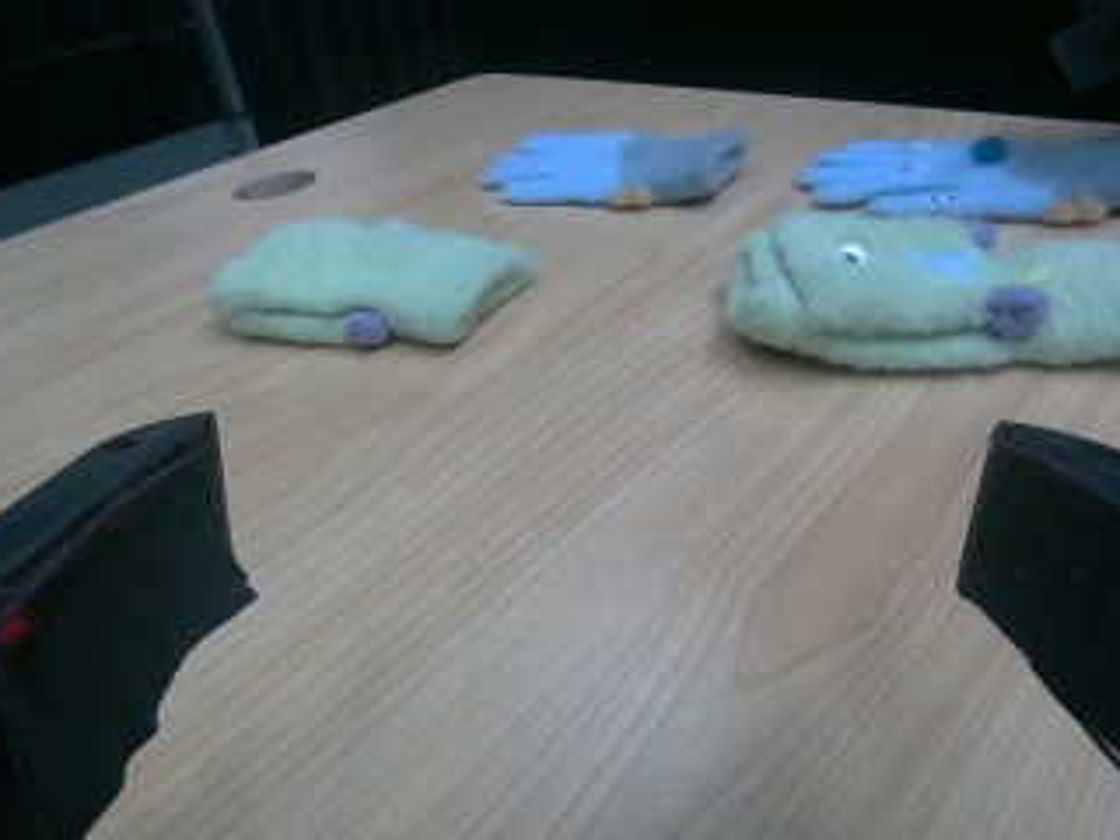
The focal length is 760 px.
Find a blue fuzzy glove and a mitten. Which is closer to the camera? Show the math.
Blue fuzzy glove: pixel (1051, 183), depth: about 28.3 cm
Mitten: pixel (624, 169), depth: about 35.9 cm
Compare the depths: 28.3 < 35.9
Closer to the camera: blue fuzzy glove
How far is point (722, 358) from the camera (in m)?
0.238
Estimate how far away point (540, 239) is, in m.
0.331
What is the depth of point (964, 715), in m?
0.134
